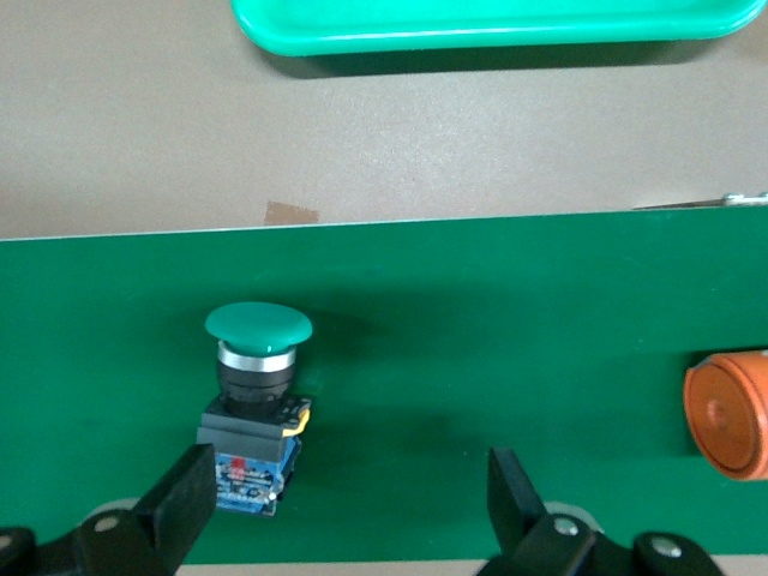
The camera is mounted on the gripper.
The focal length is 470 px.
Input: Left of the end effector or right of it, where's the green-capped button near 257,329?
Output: Should be left.
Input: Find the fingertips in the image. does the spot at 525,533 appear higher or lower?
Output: In the image, the spot at 525,533 appears lower than the fingertips.
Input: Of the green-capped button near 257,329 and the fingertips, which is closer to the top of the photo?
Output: The green-capped button near 257,329 is nearer the top of the photo than the fingertips.
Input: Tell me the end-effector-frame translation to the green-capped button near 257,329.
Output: It's 3.8 cm left, 4.3 cm up and 1.7 cm forward in the gripper's frame.
